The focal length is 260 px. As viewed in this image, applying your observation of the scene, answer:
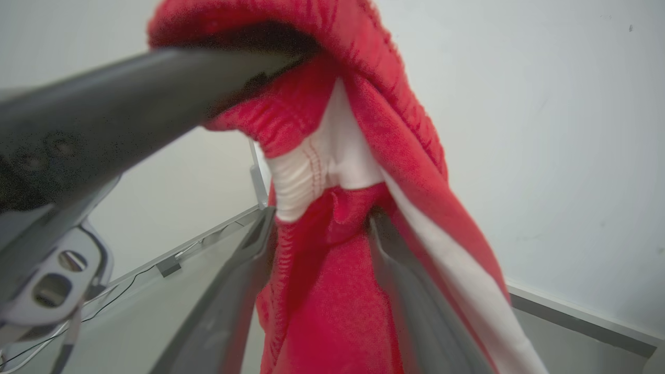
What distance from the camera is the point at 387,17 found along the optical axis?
54.2 cm

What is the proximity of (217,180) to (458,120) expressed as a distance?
0.76 m

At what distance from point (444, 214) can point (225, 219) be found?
3.228 ft

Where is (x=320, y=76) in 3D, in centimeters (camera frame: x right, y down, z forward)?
(-0.3, -2.9, 6.9)

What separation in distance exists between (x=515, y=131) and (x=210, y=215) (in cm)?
91.0

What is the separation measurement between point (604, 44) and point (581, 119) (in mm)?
110

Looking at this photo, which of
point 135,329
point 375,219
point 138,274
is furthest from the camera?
point 138,274

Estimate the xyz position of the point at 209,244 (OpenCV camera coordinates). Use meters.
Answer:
(-0.461, 0.215, 0.927)

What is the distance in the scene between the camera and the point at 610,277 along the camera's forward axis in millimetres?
441

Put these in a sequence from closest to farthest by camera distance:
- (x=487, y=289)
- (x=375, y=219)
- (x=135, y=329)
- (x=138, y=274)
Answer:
(x=487, y=289) < (x=375, y=219) < (x=135, y=329) < (x=138, y=274)

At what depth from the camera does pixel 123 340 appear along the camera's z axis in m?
0.59

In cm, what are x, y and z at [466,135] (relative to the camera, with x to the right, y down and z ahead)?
(27.9, -10.6, 52.7)

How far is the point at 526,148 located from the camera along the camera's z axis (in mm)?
467

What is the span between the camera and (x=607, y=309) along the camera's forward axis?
1.508ft

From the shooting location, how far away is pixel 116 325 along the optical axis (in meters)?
0.63

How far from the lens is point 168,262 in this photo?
2.569ft

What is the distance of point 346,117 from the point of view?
0.243 feet

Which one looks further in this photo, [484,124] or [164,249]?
[164,249]

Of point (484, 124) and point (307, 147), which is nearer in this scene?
point (307, 147)

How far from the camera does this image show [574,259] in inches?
18.60

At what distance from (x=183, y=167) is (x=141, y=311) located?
0.44 metres

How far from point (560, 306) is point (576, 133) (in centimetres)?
37.1

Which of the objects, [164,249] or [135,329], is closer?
[135,329]
